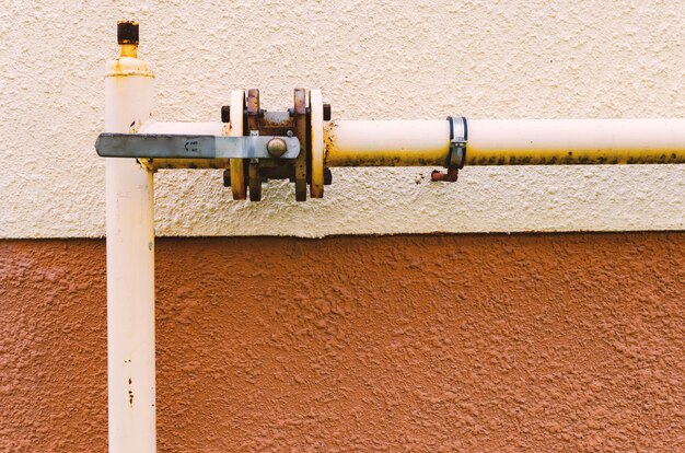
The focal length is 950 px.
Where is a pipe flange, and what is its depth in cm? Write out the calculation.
Pixel: (316, 143)
Edge pixels: (316, 90), (316, 197)
Apparent size = 197 − 90 = 107 px
Actual size ≈ 15.0 cm
Distance from the camera = focal length × actual size / apparent size = 950 × 15.0 / 107 = 133.2 cm
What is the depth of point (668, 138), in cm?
137.8
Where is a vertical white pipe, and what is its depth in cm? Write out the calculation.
Pixel: (128, 263)
Edge pixels: (125, 46), (131, 450)
Apparent size = √((131 − 125)² + (450 − 46)²) = 404 px
Actual size ≈ 58.6 cm
Distance from the camera = focal length × actual size / apparent size = 950 × 58.6 / 404 = 137.8 cm
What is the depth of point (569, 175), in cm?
156.4
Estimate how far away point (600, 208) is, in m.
1.56
